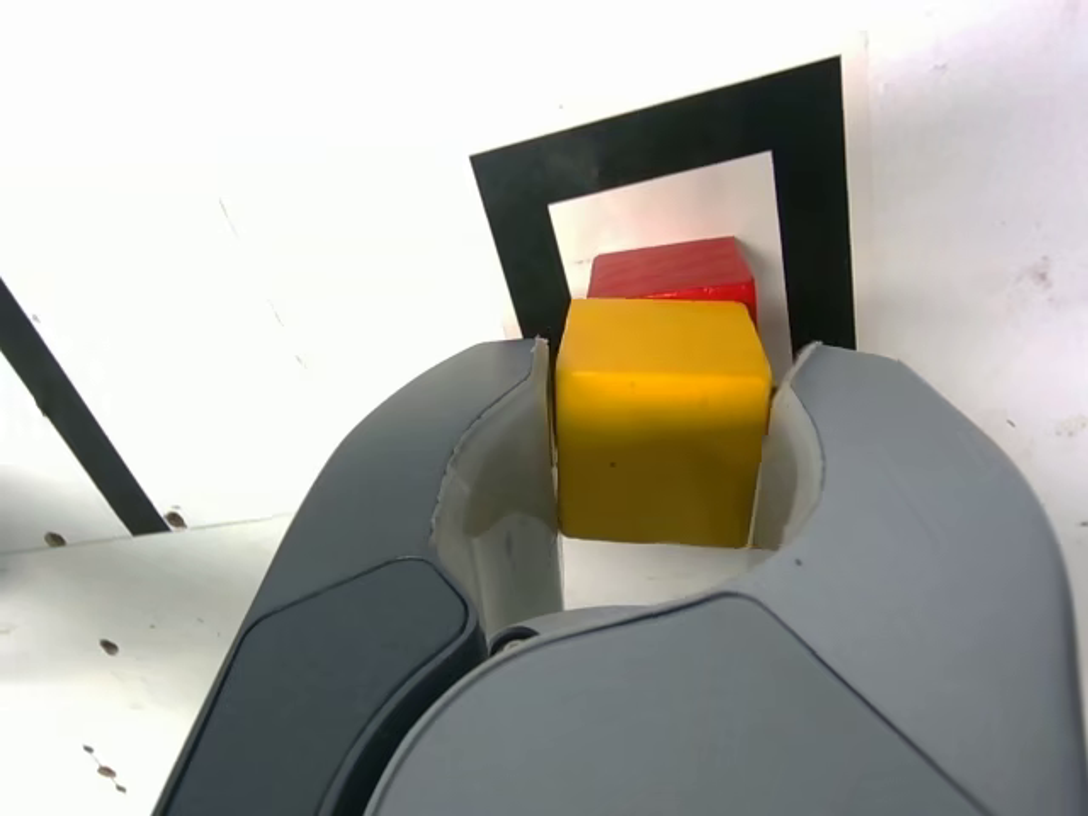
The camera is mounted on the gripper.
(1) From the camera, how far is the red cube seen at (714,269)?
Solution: That's 16.6 centimeters.
